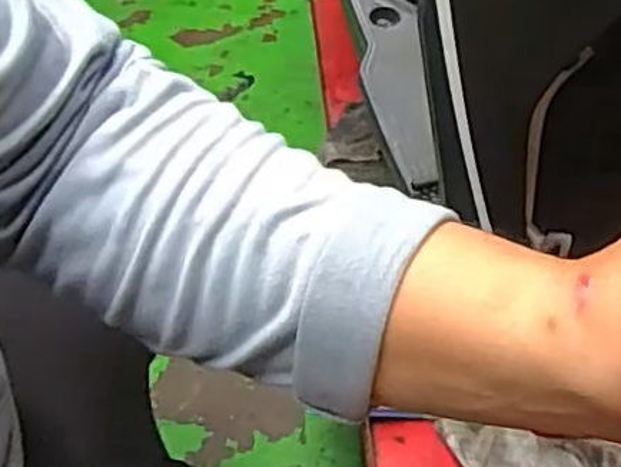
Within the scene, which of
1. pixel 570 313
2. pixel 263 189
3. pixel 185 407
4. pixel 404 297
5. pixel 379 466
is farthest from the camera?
pixel 185 407

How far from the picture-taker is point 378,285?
26.3cm

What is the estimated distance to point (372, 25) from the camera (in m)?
0.838

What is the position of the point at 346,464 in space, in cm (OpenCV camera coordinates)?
(4.2, 25.6, 92.0)

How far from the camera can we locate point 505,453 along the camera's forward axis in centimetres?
68.9

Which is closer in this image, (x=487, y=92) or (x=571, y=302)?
(x=571, y=302)

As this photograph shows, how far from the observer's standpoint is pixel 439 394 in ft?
0.877

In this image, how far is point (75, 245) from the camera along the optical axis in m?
0.328

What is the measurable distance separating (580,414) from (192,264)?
142 millimetres

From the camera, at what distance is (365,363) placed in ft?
0.896

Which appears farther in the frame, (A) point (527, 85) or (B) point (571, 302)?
(A) point (527, 85)

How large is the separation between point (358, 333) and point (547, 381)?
0.062 metres

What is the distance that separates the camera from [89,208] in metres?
0.316

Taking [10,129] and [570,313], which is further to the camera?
[10,129]

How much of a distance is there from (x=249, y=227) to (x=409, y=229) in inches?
2.25

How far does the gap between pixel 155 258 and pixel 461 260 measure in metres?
0.114

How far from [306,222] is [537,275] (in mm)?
82

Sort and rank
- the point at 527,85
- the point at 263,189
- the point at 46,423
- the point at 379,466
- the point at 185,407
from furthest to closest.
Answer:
the point at 185,407
the point at 379,466
the point at 46,423
the point at 527,85
the point at 263,189

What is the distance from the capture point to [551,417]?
0.248 metres

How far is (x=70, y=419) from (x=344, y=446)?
47.1 cm

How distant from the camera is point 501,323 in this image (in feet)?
0.791

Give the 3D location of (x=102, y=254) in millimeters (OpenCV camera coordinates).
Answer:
(-78, 8, 319)

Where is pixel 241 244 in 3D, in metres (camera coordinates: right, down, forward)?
(-0.024, 0.004, 0.289)
